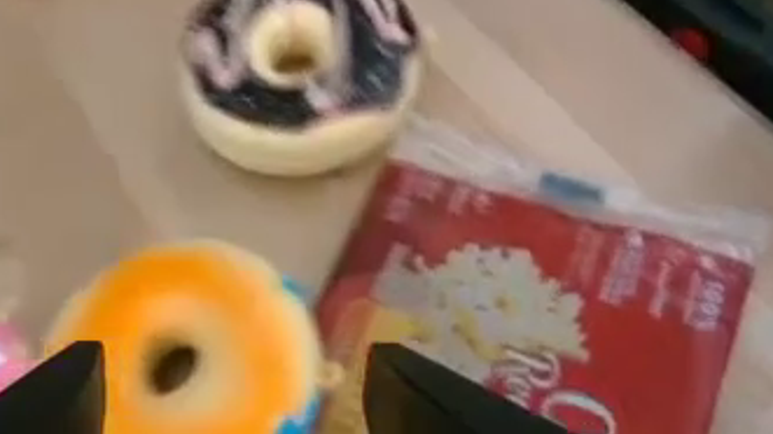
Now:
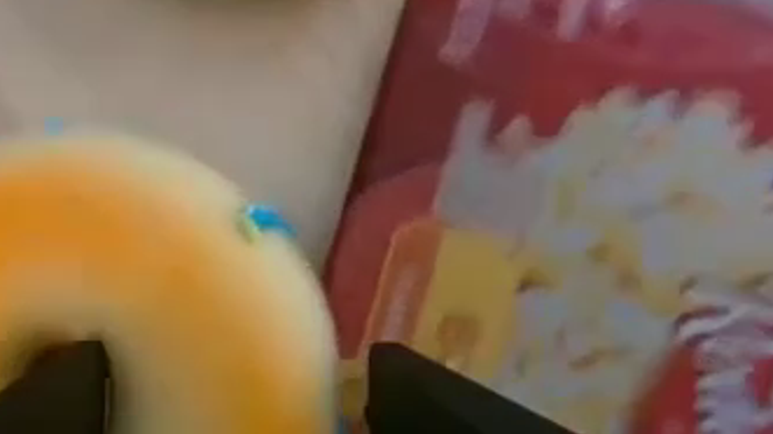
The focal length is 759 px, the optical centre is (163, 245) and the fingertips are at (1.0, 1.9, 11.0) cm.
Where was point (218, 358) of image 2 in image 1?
[255, 345]
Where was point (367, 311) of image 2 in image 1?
[330, 340]
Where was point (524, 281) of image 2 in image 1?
[415, 337]
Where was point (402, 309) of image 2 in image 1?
[349, 342]
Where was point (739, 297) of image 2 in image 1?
[529, 356]
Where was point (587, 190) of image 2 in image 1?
[453, 293]
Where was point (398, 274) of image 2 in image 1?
[348, 325]
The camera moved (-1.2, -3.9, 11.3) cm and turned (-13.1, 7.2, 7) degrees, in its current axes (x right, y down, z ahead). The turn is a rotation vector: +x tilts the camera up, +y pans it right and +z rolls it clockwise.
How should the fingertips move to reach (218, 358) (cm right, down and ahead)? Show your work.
In image 1: (255, 345)
Lens distortion: small
Without the rotation = (255, 345) rotated by (13.1, -7.2, -7) degrees = (160, 165)
Parallax in y = 165 - 358 = -193 px
Pixels from centre = 165 - 245 = -80 px
Depth = (focal length * move down - pixels from centre * move ahead) / parallax = (759 * (-3.9) - (-80) * 11.3) / (-193) = (-2960.1 - (-904)) / (-193) = -2056.1 / (-193) = 10.7 cm
Right of the camera = (x - centre x) * depth / focal length = (218 - 163) * 10.7 / 759 = 0.8 cm
Down from the camera = (y - centre y) * depth / focal length = (358 - 245) * 10.7 / 759 = 1.6 cm
From the fingertips = (right, down, depth) - fingertips = (0.8, 1.6, 10.7) - (1.0, 1.9, 11.0) = (-0.2, -0.3, -0.3) cm
Between the fingers? yes
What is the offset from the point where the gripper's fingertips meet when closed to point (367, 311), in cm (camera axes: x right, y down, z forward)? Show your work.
In image 1: (330, 340)
Lens distortion: small
Without the rotation = (330, 340) rotated by (13.1, -7.2, -7) degrees = (232, 151)
Parallax in y = 151 - 311 = -160 px
Pixels from centre = 151 - 245 = -94 px
Depth = (focal length * move down - pixels from centre * move ahead) / parallax = (759 * (-3.9) - (-94) * 11.3) / (-160) = (-2960.1 - (-1062.2)) / (-160) = -1897.9 / (-160) = 11.9 cm
Right of the camera = (x - centre x) * depth / focal length = (367 - 163) * 11.9 / 759 = 3.2 cm
Down from the camera = (y - centre y) * depth / focal length = (311 - 245) * 11.9 / 759 = 1.0 cm
From the fingertips = (right, down, depth) - fingertips = (3.2, 1.0, 11.9) - (1.0, 1.9, 11.0) = (2.2, -0.9, 0.9) cm
Between the fingers? maybe
